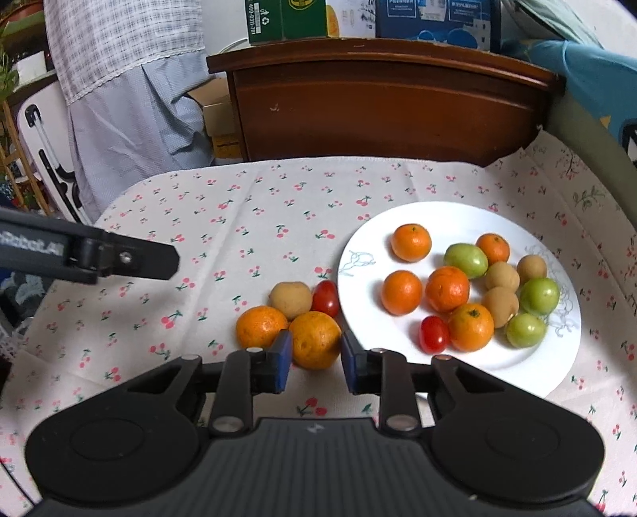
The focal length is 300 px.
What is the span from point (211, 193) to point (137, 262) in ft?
0.789

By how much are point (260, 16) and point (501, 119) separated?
34.5cm

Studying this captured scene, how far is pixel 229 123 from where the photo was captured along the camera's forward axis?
53.8 centimetres

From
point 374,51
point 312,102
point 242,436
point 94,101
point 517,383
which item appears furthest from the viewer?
point 94,101

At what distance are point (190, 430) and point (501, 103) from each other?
0.431 m

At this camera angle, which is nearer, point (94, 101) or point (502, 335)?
point (502, 335)

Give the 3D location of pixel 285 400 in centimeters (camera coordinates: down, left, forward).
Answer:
(7.9, 1.8, 16.4)

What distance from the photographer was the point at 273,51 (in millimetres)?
304

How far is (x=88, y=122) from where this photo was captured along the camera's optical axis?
447 mm

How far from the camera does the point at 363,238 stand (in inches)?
9.51

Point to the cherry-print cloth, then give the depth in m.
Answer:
(247,207), 0.310 m

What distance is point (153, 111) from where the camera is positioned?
0.477 m

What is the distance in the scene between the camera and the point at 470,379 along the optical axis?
0.074m

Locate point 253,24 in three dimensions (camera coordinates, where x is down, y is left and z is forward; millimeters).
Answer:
(-321, 81, 288)

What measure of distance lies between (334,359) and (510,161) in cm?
35.5

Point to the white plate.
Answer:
[469,358]

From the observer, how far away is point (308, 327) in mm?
145

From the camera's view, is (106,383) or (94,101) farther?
(94,101)

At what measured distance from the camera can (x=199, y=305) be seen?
22.0 centimetres
